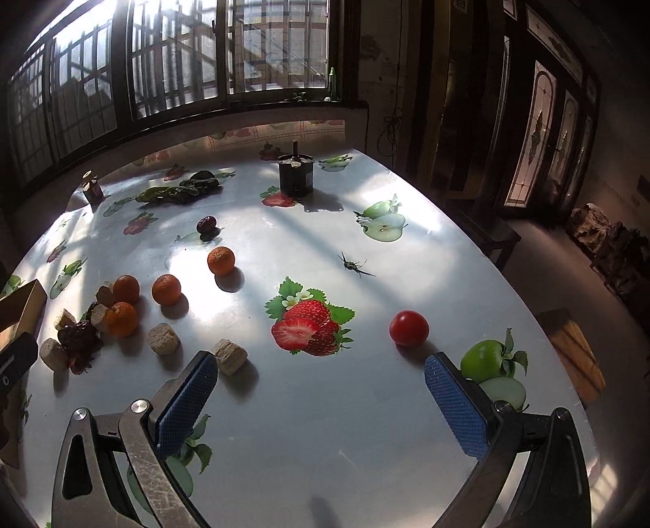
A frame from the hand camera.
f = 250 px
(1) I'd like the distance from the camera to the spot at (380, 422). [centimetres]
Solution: approx. 15.1 centimetres
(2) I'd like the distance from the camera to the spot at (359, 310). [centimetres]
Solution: approx. 22.6 centimetres
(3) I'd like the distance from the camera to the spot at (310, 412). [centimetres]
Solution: approx. 15.8 centimetres
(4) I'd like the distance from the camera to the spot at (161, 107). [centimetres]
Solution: approx. 92.8 centimetres
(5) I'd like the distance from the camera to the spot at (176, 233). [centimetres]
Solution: approx. 32.3 centimetres
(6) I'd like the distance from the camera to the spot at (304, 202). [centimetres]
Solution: approx. 38.4 centimetres
